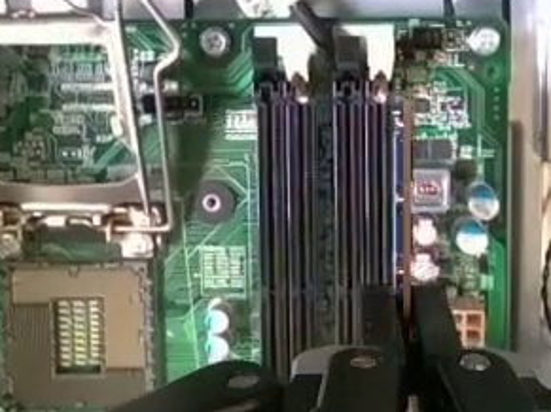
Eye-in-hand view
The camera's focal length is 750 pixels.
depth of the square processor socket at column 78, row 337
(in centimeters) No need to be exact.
21
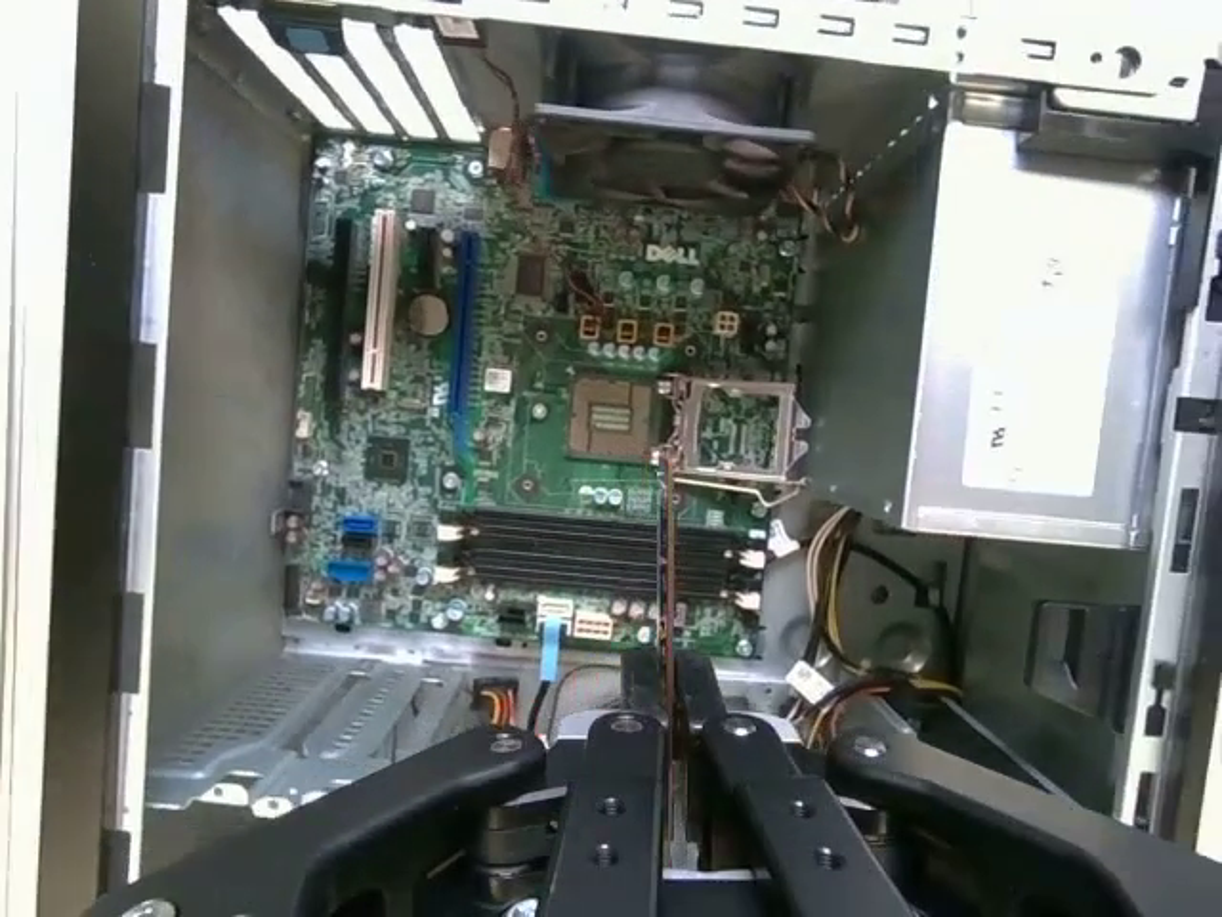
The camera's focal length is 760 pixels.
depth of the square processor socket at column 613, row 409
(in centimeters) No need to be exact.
38
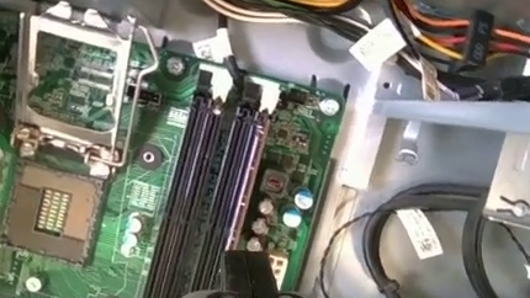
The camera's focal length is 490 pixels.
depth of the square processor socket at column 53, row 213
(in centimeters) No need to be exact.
23
